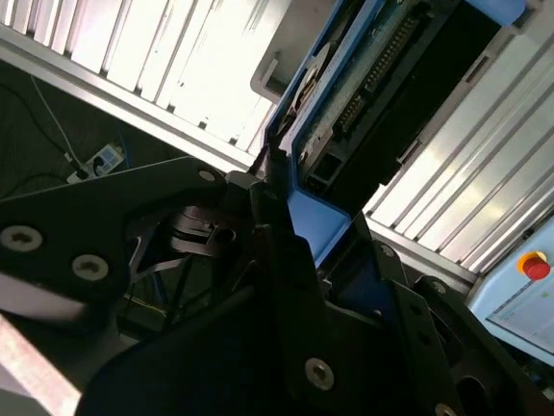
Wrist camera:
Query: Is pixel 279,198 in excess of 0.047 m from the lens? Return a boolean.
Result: True
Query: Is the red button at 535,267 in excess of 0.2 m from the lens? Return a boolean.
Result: True
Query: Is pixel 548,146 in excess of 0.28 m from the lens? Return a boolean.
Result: True
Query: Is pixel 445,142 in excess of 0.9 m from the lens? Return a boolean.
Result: False
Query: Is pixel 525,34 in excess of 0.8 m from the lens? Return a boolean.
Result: False
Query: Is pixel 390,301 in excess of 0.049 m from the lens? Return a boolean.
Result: True
